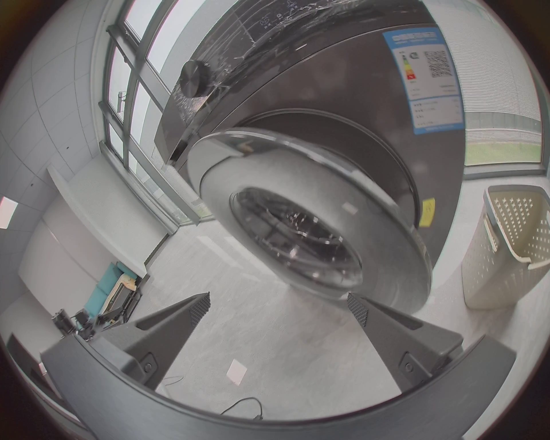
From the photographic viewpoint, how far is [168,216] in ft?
9.06

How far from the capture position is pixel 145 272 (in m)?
2.08

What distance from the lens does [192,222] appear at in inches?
104.67

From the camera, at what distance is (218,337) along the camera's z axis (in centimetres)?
69.8

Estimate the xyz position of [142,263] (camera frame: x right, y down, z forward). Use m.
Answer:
(-2.736, 0.900, 2.353)

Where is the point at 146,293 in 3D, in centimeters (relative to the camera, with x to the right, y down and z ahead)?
(-205.0, 117.3, 174.1)

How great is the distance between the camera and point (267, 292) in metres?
0.79

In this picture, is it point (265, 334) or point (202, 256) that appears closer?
point (265, 334)

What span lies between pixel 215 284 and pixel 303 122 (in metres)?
1.22

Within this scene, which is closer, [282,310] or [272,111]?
[272,111]

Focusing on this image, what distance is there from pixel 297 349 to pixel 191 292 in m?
1.09

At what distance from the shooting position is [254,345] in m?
0.58

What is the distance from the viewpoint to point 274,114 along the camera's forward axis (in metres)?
0.17

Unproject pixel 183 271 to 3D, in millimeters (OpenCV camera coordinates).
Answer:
(-1093, 615, 1533)

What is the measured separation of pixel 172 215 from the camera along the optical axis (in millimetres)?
2820

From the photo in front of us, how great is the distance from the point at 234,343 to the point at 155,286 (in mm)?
1943

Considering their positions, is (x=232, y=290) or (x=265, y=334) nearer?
(x=265, y=334)

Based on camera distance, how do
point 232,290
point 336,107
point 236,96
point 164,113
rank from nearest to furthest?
point 336,107 → point 236,96 → point 164,113 → point 232,290

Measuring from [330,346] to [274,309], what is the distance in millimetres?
328

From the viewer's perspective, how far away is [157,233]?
2.76 m

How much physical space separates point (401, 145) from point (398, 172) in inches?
1.47

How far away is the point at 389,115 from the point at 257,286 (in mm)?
938

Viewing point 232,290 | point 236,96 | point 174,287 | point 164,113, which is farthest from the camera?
point 174,287
